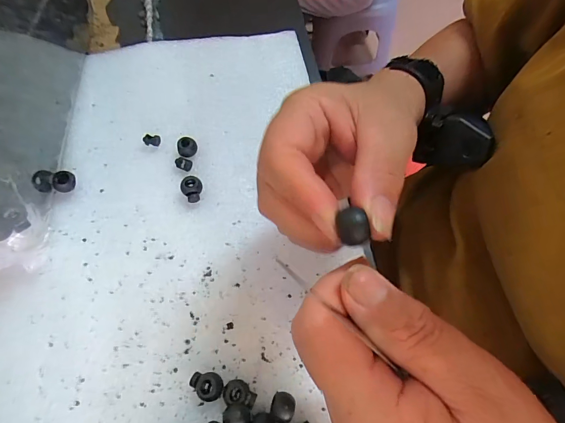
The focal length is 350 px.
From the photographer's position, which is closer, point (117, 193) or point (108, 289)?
point (108, 289)

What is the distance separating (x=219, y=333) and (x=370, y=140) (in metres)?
0.155

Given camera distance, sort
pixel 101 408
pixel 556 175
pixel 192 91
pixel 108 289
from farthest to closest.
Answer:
pixel 192 91
pixel 108 289
pixel 101 408
pixel 556 175

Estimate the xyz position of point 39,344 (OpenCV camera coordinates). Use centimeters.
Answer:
(-15.4, 8.4, 22.0)

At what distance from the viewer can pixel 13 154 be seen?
0.718ft

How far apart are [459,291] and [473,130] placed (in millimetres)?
102

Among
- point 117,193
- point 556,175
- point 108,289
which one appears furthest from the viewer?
point 117,193

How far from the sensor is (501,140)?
0.669ft

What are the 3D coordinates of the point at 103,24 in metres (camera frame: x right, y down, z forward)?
(-0.179, -0.188, 0.347)

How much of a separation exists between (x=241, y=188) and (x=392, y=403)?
0.190 meters

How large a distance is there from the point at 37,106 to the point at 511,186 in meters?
0.309

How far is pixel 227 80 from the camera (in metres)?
0.310

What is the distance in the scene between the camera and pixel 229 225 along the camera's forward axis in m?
0.255

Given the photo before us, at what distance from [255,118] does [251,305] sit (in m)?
0.156

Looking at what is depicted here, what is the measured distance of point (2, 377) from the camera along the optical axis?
0.692 feet

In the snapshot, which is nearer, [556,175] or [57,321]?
[556,175]

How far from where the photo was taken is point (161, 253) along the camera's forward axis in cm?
24.5

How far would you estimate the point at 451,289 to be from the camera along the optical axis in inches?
8.99

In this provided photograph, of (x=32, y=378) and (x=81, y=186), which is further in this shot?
(x=81, y=186)

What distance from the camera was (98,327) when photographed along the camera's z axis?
0.225 meters

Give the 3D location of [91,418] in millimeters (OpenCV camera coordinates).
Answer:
(-113, 123, 205)

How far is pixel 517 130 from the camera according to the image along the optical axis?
195mm

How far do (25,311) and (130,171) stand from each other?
117mm
